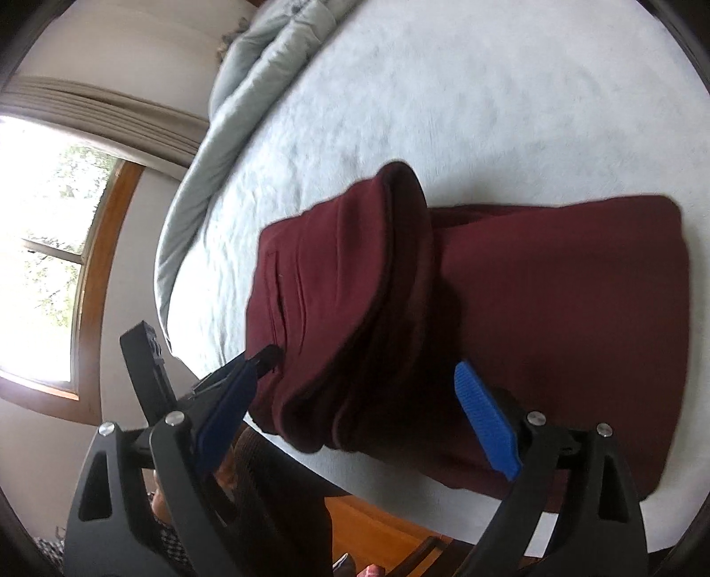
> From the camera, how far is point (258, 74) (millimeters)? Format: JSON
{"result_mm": 578}
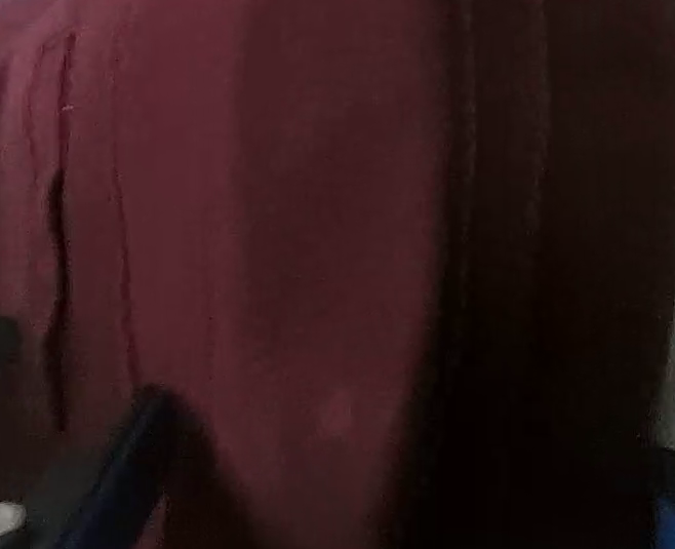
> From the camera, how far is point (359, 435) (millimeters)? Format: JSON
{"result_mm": 87}
